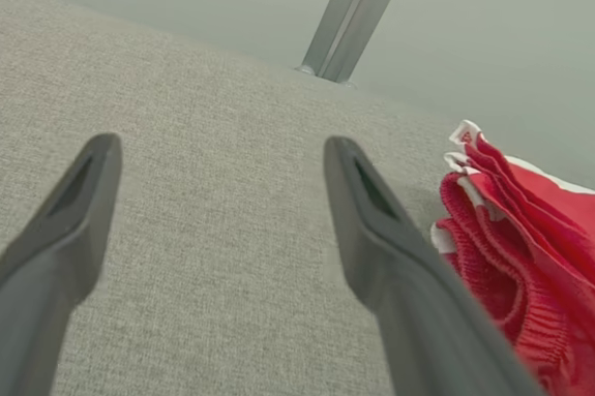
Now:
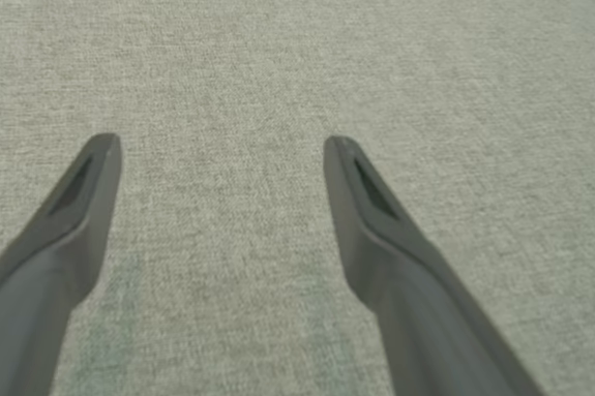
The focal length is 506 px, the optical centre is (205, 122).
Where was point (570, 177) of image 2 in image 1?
hidden
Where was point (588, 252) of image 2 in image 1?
hidden
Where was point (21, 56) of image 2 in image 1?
[234, 143]
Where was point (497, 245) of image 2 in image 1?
hidden
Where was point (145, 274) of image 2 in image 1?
[292, 272]
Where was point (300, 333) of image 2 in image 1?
[363, 324]
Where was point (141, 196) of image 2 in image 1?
[293, 236]
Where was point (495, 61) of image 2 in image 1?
hidden
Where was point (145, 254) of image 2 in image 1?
[293, 263]
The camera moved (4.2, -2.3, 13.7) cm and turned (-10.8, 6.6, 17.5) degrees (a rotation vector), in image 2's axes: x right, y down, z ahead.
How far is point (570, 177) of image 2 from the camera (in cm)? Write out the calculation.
Match in image 1: hidden, so can't triangulate
Depth by eye ≈ 16.8 cm
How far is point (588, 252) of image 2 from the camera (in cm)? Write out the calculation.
Match in image 1: hidden, so can't triangulate
Depth by eye ≈ 14.6 cm
